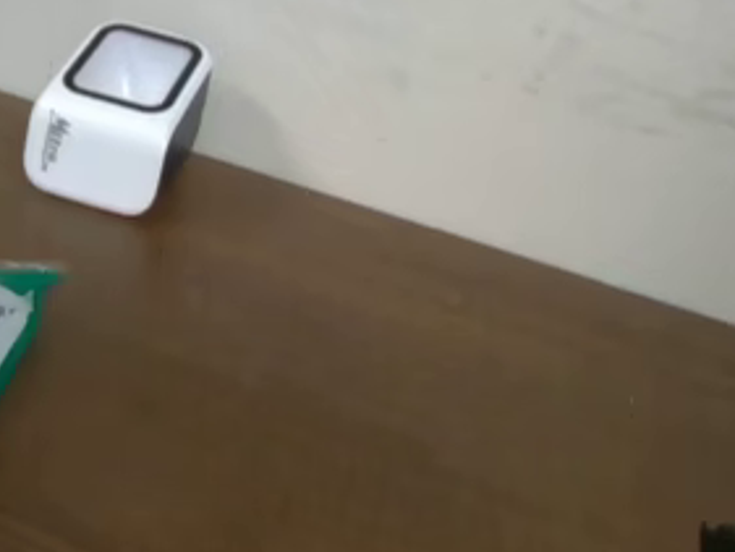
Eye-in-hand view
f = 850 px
The depth of point x=540, y=113 is six hundred millimetres.
The distance from the camera to point x=119, y=550 is three hundred seven millimetres.
Point x=707, y=430 has a depth from the camera of five hundred three millimetres.
The estimated depth of point x=673, y=349 from the camera is five hundred eighty millimetres.
Comparing point x=571, y=545 and point x=184, y=14, the more distant object is point x=184, y=14.
